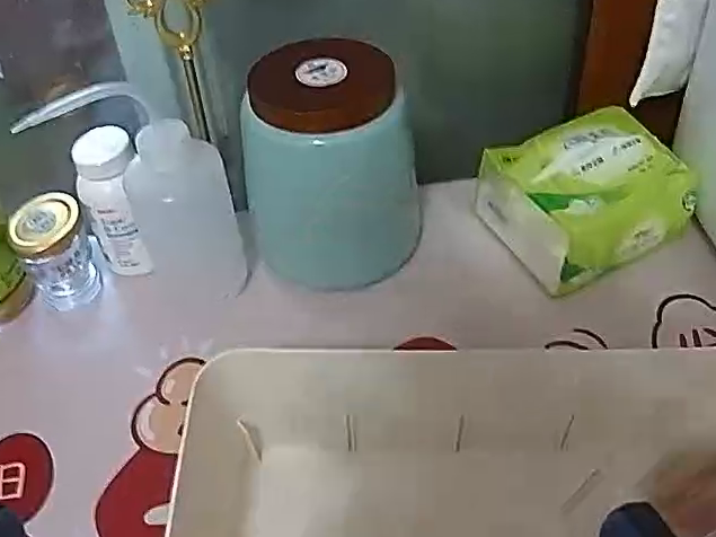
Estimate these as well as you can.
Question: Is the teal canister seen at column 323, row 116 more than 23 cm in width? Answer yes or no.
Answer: No

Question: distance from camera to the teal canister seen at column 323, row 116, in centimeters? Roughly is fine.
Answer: Depth: 37 cm.

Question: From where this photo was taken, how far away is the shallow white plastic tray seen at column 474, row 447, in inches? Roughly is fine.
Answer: Looks like 14 in.

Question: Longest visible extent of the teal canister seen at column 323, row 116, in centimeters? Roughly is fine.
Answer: Around 16 cm, longest side.

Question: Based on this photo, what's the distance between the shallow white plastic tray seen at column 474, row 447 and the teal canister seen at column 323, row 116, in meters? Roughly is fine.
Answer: Close to 0.20 m.

